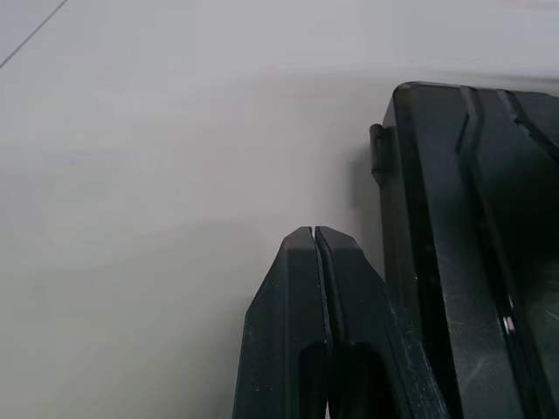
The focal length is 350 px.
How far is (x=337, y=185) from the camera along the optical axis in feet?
0.47

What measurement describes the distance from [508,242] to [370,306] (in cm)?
5.9

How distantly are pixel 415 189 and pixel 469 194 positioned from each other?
0.64 inches

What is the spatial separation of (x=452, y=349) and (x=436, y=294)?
1.4cm

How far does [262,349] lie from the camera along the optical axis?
0.06m

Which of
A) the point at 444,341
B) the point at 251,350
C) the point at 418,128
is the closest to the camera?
the point at 251,350

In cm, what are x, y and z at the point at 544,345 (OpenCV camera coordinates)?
(6.2, 3.1, 7.8)

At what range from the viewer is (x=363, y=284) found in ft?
0.22

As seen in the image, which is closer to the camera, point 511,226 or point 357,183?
point 511,226

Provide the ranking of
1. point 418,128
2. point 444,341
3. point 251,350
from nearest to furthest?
point 251,350, point 444,341, point 418,128

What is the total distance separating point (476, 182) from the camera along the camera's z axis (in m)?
0.11

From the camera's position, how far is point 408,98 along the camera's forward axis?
5.43 inches

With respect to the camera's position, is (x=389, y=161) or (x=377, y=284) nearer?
(x=377, y=284)

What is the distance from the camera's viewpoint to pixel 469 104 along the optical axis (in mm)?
136

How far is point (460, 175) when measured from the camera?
11.3cm

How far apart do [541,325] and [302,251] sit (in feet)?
0.20

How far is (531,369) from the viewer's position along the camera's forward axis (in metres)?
0.08

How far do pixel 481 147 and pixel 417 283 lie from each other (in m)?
0.06

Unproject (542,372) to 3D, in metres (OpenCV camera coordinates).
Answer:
(0.059, 0.036, 0.075)

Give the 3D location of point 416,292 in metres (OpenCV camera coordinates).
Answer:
(0.036, 0.022, 0.090)

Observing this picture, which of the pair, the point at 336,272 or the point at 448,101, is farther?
the point at 448,101

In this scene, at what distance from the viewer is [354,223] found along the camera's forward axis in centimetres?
13.3

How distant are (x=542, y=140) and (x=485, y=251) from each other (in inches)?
2.47
